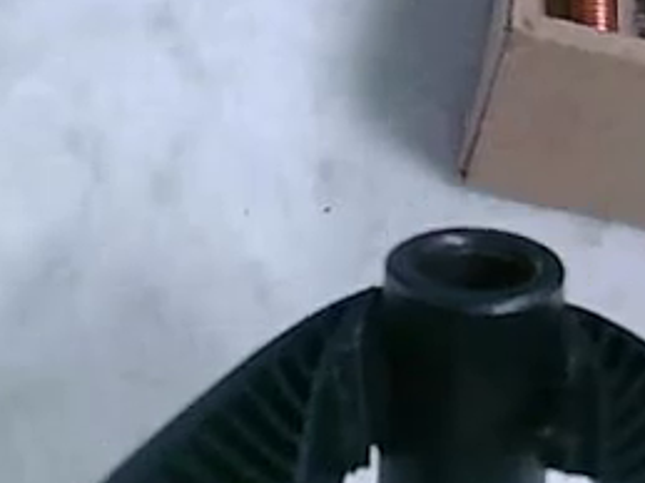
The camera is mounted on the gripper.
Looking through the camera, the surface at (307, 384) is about 0.12 m away.
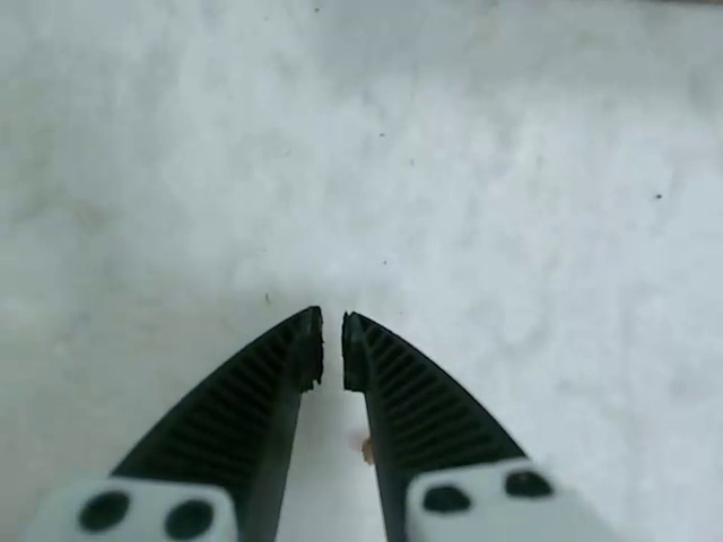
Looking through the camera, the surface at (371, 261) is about 0.13 m away.
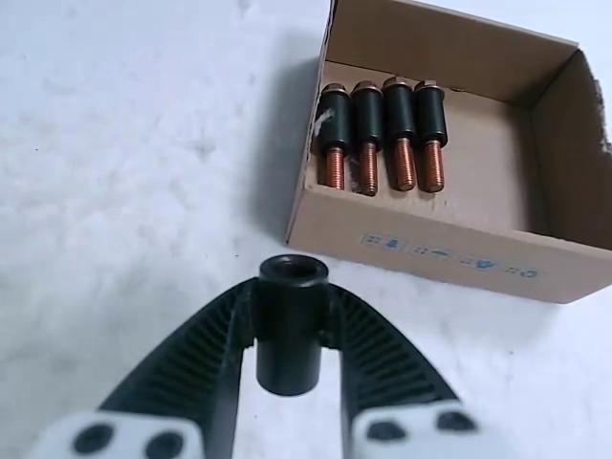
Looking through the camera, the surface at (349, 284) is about 0.21 m away.
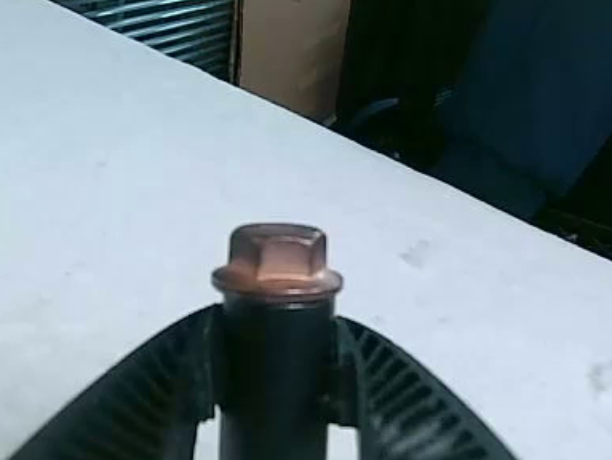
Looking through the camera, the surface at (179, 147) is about 0.44 m away.
